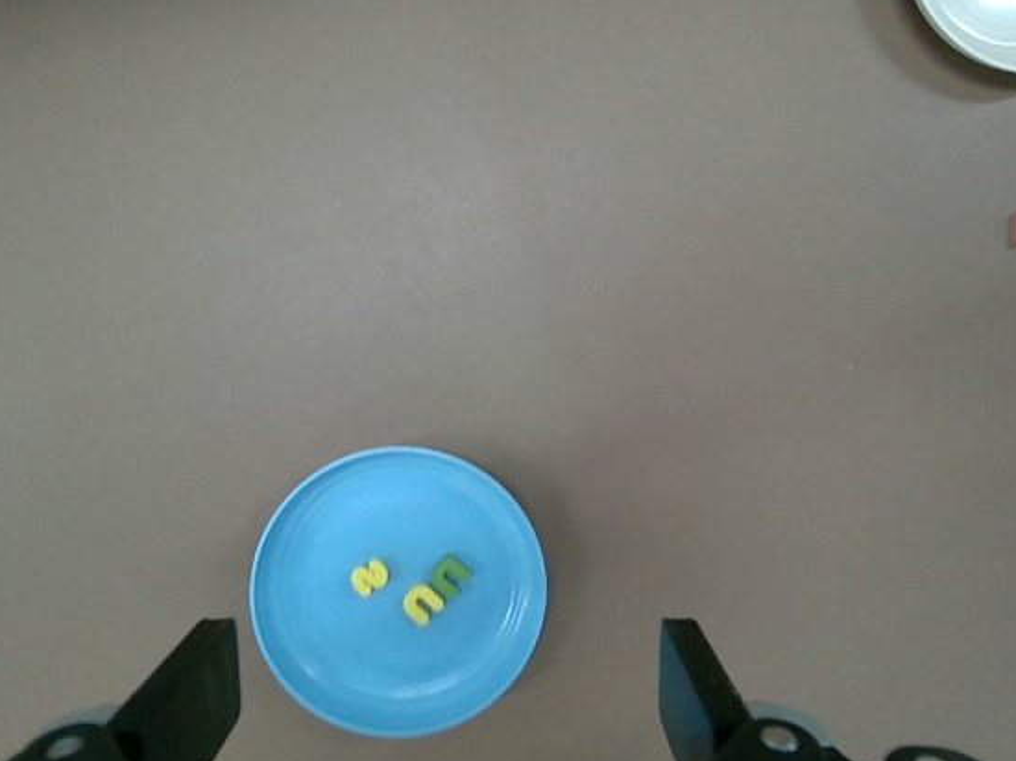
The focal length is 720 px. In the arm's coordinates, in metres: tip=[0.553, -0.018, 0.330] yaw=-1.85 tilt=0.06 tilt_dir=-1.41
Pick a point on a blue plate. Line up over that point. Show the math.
Blue plate: pixel (377, 673)
Where the gripper would land: (456, 422)
Error right in the picture: about -0.059 m
Error up in the picture: about -0.173 m
Picture right, in the arm's axes = (cos(yaw), sin(yaw)) = (cos(-1.85), sin(-1.85)) = (-0.276, -0.961)
Picture up, in the arm's axes = (-sin(yaw), cos(yaw)) = (0.961, -0.276)
Move = error right * picture right + error up * picture up = -0.059 * (-0.276, -0.961) + (-0.173) * (0.961, -0.276) = (-0.150, 0.104) m
Target = tip + move = (0.553, -0.018) + (-0.150, 0.104) = (0.403, 0.086) m
Length of the move = sqrt((-0.150)^2 + 0.104^2) = 0.183 m
Lined up before the move (within 0.02 m)? 0.183 >= 0.02, so no
